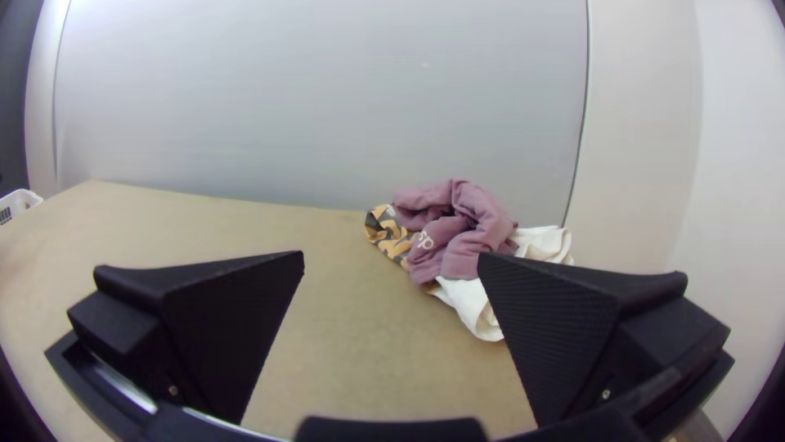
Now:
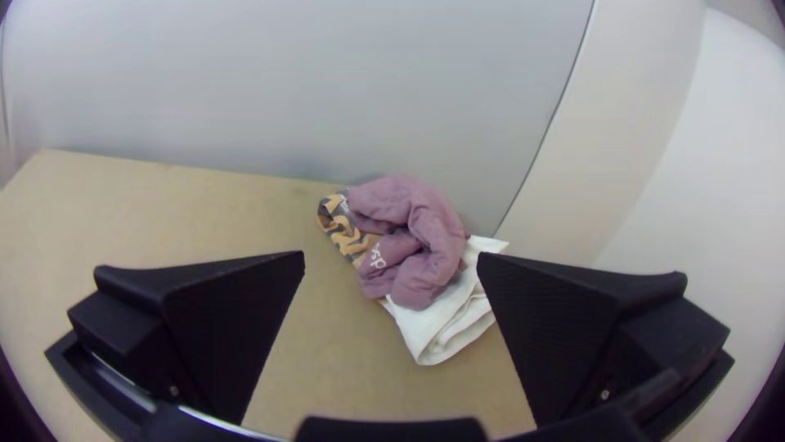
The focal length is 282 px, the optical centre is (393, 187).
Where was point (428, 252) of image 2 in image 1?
[475, 223]
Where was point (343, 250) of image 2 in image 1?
[391, 254]
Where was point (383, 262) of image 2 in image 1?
[430, 241]
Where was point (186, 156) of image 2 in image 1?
[236, 194]
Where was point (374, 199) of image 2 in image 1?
[418, 192]
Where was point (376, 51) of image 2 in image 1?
[407, 87]
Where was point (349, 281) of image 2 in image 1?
[398, 279]
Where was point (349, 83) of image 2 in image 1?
[387, 119]
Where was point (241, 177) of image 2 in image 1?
[290, 208]
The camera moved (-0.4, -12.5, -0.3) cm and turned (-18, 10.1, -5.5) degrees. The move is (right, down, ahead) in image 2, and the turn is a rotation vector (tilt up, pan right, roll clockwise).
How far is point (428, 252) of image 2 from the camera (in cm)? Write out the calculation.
Match in image 1: (475, 223)
Lens distortion: small
With the camera's turn undone = (475, 223) rotated by (18, -10.1, 5.5) degrees = (424, 139)
Shift in y = 139 − 252 = -113 px
Pixels from centre = 139 − 187 = -48 px
Depth = (focal length × move down − pixels from centre × move ahead) ÷ shift = (282 × (-12.5) − (-48) × (-0.3)) ÷ (-113) = (-3525 − 14.4) ÷ (-113) = -3539.4 ÷ (-113) = 31.3 cm
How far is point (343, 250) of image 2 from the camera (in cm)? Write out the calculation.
Match in image 1: (391, 254)
Lens distortion: small
With the camera's turn undone = (391, 254) rotated by (18, -10.1, 5.5) degrees = (339, 162)
Shift in y = 162 − 250 = -88 px
Pixels from centre = 162 − 187 = -25 px
Depth = (focal length × move down − pixels from centre × move ahead) ÷ shift = (282 × (-12.5) − (-25) × (-0.3)) ÷ (-88) = (-3525 − 7.5) ÷ (-88) = -3532.5 ÷ (-88) = 40.1 cm
